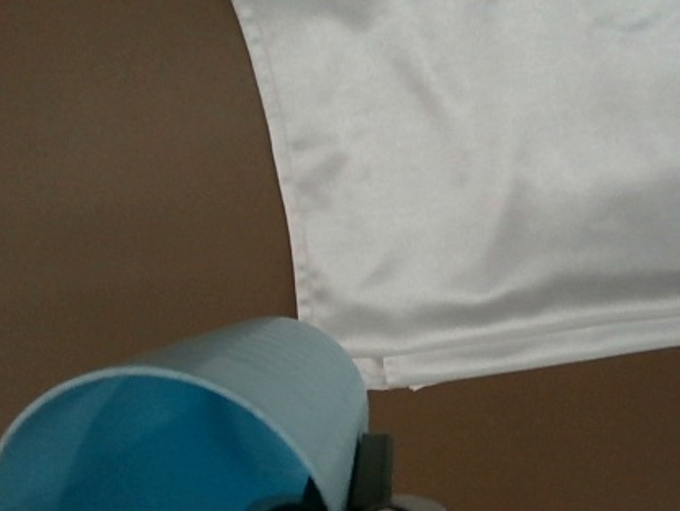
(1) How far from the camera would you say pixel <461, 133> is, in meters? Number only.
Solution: 0.419
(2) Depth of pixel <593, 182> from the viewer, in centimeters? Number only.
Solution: 41.0
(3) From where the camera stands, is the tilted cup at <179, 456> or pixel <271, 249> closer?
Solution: tilted cup at <179, 456>
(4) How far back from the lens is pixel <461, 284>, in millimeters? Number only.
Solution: 440
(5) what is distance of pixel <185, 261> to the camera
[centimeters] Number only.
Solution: 48.0
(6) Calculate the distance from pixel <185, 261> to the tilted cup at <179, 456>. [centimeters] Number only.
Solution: 30.6
